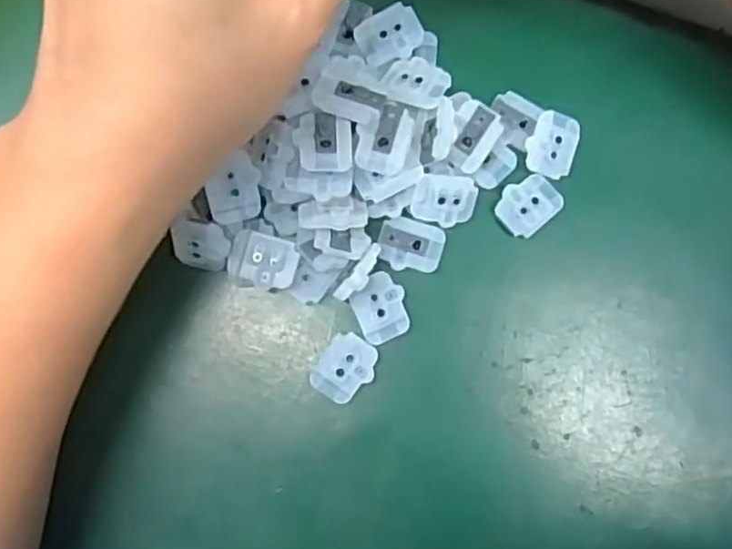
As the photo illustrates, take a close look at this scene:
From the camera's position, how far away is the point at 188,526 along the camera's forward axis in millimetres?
215

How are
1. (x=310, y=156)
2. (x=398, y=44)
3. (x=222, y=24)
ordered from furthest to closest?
(x=398, y=44) > (x=310, y=156) > (x=222, y=24)

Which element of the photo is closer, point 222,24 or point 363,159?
point 222,24

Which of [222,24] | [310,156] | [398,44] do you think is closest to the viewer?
[222,24]

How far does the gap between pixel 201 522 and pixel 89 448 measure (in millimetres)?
42

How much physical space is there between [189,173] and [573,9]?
152 millimetres

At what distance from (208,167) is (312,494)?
0.11 metres

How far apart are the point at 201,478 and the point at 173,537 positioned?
0.062 feet

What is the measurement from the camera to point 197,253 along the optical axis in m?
0.21

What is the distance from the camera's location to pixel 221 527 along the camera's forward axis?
21.5cm

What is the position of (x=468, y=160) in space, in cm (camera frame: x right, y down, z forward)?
(3.4, -3.7, 21.4)

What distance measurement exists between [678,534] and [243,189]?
0.594 ft

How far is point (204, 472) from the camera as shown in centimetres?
21.7

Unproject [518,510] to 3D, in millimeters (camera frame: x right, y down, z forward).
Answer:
(51, 78, 222)

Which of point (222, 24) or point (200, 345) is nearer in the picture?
point (222, 24)

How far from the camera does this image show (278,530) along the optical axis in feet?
0.71

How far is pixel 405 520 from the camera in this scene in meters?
0.22

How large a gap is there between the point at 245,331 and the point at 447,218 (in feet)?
0.25

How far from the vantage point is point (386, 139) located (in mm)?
205

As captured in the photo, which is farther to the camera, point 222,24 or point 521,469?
point 521,469

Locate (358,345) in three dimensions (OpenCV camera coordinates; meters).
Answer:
(-0.002, 0.022, 0.215)

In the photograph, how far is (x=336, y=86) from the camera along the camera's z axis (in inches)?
8.00

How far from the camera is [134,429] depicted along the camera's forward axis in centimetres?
21.8
